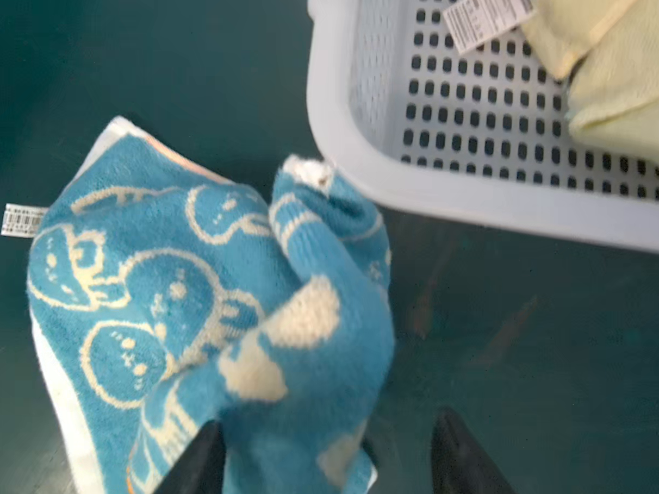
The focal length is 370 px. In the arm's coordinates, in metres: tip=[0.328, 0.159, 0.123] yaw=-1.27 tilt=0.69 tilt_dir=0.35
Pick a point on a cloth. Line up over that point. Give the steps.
Cloth: pixel (210, 307)
Where the gripper would land: (317, 376)
Offset right in the picture ~ -0.041 m
Offset up in the picture ~ 0.034 m
Picture right, in the arm's axes = (cos(yaw), sin(yaw)) = (cos(-1.27), sin(-1.27)) = (0.296, -0.955)
Picture up, in the arm's axes = (-sin(yaw), cos(yaw)) = (0.955, 0.296)
Move = offset right * picture right + offset up * picture up = -0.041 * (0.296, -0.955) + 0.034 * (0.955, 0.296) = (0.020, 0.049) m
Target = tip + move = (0.328, 0.159) + (0.020, 0.049) = (0.348, 0.208) m
Length of the move = sqrt(0.020**2 + 0.049**2) = 0.053 m
Already lined up (within 0.02 m)? 0.053 >= 0.02, so no
